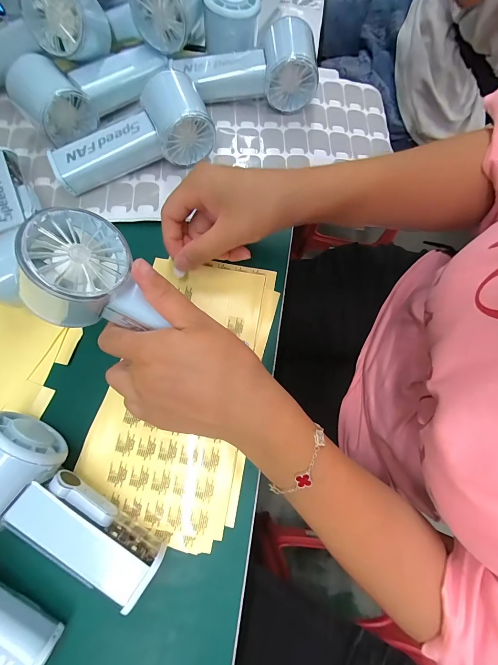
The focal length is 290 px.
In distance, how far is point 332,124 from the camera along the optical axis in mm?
334

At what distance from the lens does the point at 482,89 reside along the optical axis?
0.522 meters

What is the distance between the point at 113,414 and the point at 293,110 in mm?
364

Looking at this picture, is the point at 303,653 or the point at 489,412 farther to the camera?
the point at 303,653

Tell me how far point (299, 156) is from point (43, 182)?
0.870ft

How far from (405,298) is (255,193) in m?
0.252

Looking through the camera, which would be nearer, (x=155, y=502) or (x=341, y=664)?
(x=155, y=502)

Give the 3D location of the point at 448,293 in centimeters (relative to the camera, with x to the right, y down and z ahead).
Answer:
(14.2, -2.8, 20.9)

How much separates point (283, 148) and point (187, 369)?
0.277 metres

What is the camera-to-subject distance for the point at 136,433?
232mm

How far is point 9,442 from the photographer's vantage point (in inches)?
7.27

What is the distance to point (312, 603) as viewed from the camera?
1.318 feet

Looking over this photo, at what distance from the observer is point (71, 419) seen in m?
0.240

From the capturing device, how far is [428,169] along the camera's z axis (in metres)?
0.238

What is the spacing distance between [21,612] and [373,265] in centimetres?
51.0

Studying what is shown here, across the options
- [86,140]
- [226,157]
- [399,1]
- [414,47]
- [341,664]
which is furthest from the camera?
[399,1]

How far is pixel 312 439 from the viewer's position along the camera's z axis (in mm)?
184

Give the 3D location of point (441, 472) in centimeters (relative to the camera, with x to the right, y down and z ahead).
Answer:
(12.5, 9.1, 19.0)

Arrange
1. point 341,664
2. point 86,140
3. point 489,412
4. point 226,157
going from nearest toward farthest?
point 489,412 < point 86,140 < point 226,157 < point 341,664

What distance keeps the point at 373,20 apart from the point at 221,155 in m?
0.556

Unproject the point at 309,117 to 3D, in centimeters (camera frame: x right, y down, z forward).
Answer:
(6.8, -24.2, 33.0)

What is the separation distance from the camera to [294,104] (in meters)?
0.322

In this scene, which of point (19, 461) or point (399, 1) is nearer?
point (19, 461)
